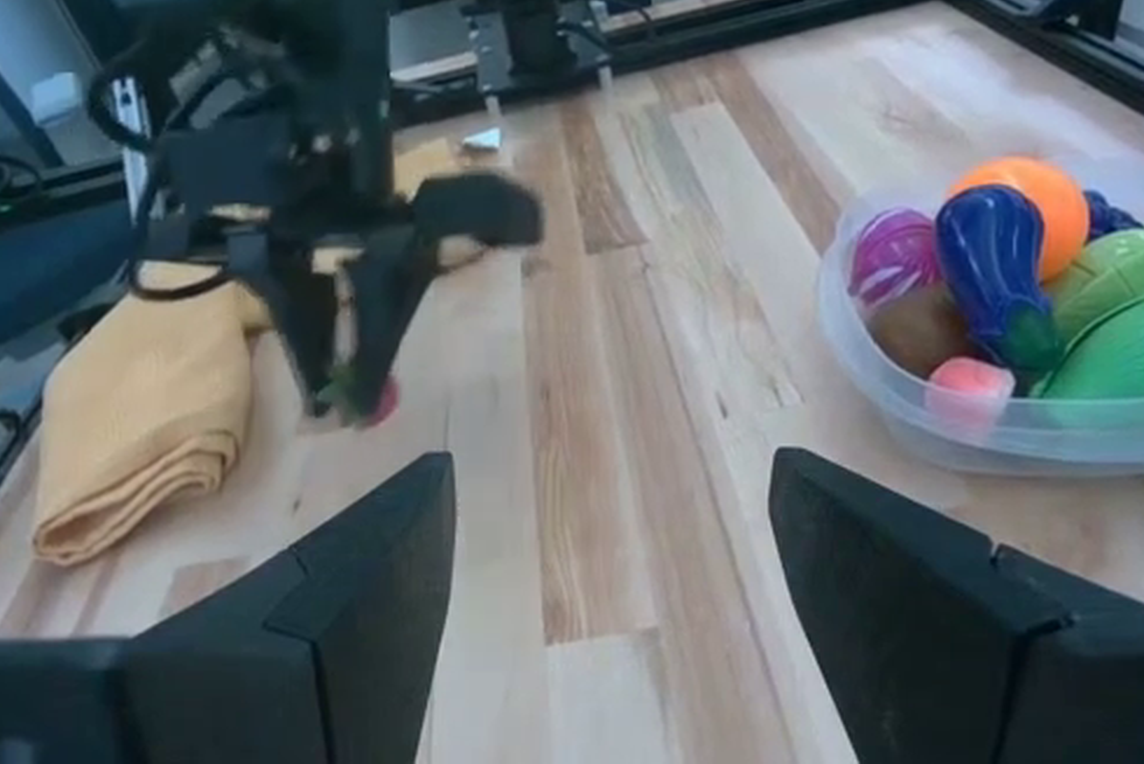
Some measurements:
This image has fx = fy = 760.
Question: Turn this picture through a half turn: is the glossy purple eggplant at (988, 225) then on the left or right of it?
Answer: Left

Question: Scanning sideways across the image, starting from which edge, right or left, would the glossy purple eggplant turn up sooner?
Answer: Right

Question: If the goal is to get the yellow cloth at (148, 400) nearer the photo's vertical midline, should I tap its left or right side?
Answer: Left

